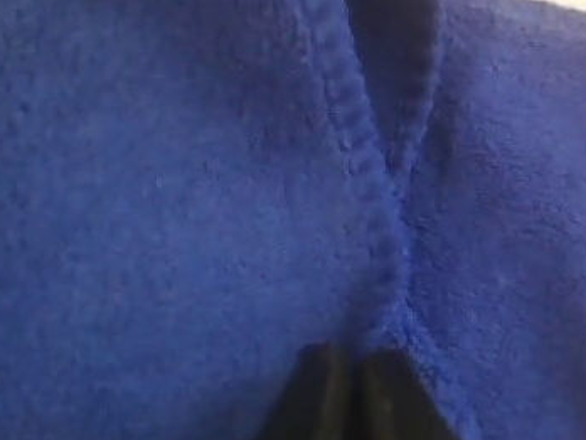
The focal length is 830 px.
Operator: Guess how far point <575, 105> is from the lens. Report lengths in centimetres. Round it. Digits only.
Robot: 15
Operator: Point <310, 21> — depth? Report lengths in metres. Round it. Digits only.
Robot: 0.13
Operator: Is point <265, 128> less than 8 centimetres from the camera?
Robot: no
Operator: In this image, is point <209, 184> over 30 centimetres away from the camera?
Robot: no
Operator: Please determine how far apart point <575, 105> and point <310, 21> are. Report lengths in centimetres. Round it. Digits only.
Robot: 5
